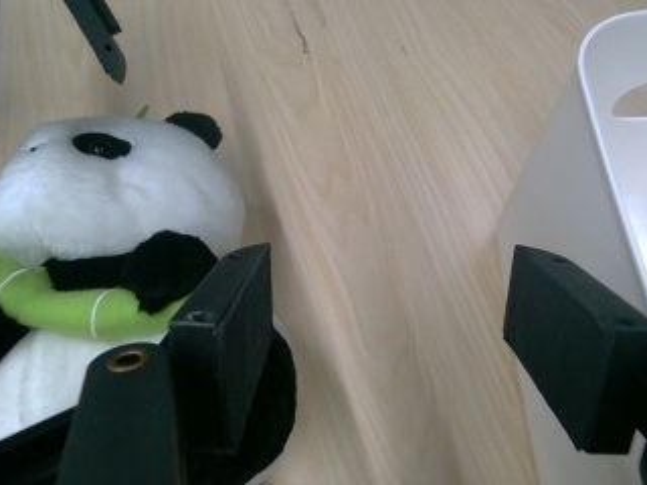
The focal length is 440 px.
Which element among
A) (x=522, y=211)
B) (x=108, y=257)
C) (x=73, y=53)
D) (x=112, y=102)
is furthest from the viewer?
(x=73, y=53)

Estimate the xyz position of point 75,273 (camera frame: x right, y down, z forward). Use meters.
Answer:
(-0.104, 0.013, 0.190)

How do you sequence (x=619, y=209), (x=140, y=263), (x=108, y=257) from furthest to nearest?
(x=108, y=257) > (x=140, y=263) > (x=619, y=209)

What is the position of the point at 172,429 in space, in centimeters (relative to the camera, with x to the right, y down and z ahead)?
(-1.8, 2.3, 5.4)

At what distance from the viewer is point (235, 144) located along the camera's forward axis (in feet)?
1.127

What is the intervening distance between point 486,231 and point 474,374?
9.8cm

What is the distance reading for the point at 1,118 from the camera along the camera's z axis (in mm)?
371

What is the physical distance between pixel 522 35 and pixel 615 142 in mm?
188

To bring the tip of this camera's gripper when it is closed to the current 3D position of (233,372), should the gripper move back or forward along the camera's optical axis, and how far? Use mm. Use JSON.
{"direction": "back", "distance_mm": 39}

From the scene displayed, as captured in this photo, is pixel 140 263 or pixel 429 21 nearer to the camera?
pixel 140 263

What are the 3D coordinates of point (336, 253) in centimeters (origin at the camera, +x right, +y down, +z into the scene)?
(0.9, 0.7, 29.6)

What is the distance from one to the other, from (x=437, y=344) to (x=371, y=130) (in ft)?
0.562

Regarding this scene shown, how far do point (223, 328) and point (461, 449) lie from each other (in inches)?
8.49

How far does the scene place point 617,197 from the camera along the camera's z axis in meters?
0.135

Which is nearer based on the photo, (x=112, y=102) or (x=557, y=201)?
(x=557, y=201)

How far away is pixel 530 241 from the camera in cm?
21.9

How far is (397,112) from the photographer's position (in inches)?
13.68

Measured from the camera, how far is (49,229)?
7.51 inches

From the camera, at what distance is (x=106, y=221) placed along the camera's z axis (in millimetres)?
196

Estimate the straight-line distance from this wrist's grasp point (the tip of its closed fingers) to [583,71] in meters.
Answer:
0.117

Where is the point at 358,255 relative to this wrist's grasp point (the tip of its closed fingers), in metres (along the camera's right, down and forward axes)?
(0.009, 0.002, 0.182)

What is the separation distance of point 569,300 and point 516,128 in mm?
297

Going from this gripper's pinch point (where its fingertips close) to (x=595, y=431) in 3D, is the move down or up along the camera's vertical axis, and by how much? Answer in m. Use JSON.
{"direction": "down", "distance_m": 0.024}

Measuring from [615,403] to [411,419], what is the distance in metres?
0.194

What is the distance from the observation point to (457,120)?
340 millimetres

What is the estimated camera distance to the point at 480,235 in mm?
294
